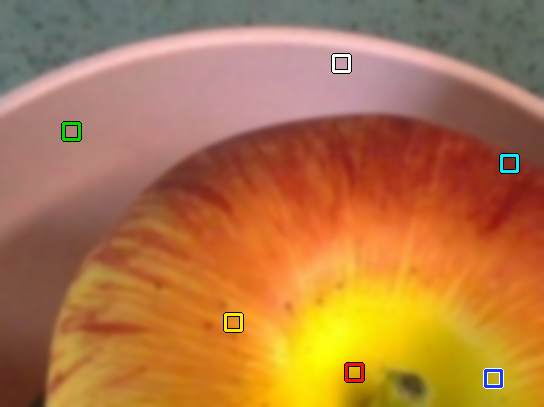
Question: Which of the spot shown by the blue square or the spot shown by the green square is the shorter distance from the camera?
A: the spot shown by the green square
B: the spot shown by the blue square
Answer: B: the spot shown by the blue square

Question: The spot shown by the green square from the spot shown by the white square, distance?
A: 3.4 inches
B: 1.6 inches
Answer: B: 1.6 inches

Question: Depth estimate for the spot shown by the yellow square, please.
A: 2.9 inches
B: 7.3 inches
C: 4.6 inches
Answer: A: 2.9 inches

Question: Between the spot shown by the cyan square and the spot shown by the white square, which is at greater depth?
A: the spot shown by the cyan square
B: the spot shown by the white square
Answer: B: the spot shown by the white square

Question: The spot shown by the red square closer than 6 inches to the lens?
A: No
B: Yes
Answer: B: Yes

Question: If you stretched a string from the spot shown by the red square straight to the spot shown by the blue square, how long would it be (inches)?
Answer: 0.5 inches.

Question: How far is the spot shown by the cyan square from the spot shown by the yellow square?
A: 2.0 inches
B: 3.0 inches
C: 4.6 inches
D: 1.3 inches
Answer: D: 1.3 inches

